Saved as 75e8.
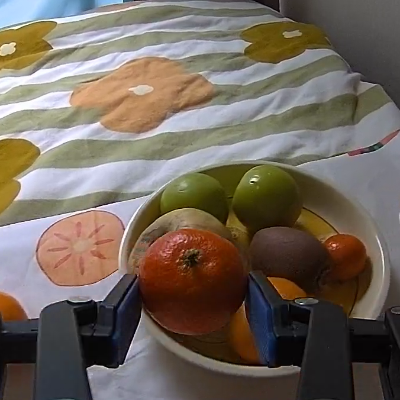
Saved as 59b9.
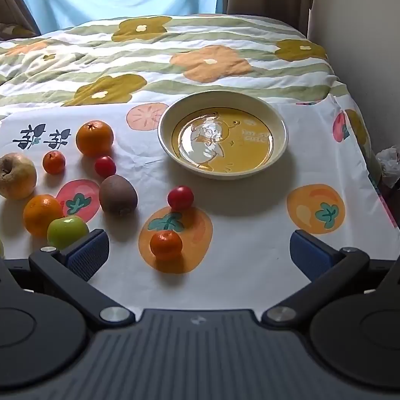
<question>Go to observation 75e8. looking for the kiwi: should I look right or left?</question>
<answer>right</answer>
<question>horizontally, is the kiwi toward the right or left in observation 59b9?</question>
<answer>left</answer>
